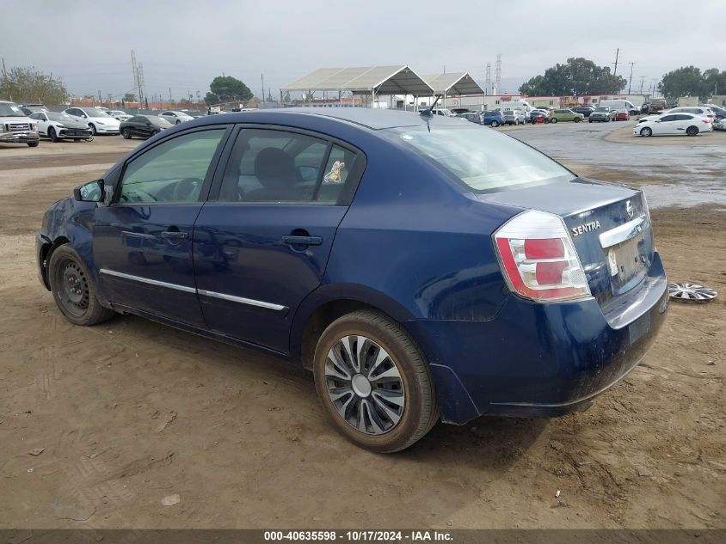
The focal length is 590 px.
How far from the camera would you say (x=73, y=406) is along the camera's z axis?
3.53 meters

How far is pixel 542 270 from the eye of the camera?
243 centimetres

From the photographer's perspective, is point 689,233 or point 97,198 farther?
point 689,233

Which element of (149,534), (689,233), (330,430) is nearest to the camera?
(149,534)

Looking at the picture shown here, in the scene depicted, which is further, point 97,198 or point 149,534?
point 97,198

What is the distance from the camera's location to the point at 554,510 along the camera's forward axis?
2.55 metres

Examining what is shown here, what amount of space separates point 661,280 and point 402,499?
6.11 feet

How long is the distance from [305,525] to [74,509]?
1060 millimetres

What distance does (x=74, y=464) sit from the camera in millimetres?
2956

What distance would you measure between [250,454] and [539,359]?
1.56m

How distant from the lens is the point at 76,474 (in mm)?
2872

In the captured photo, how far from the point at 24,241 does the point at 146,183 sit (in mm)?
5050

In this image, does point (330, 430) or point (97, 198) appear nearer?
point (330, 430)

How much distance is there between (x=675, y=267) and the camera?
622cm

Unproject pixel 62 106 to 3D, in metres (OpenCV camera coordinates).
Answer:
(-28.48, -15.65, 55.42)

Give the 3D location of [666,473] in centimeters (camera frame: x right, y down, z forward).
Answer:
(144, 96, 277)

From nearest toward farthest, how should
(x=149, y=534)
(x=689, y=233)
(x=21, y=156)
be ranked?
(x=149, y=534)
(x=689, y=233)
(x=21, y=156)

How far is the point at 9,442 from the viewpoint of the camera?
10.4 feet

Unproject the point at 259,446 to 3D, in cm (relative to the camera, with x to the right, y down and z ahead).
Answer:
(-55, 92, 310)

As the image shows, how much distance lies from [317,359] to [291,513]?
81cm

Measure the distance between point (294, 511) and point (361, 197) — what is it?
151 cm

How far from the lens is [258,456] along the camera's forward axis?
3.01 m

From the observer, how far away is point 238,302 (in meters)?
3.39
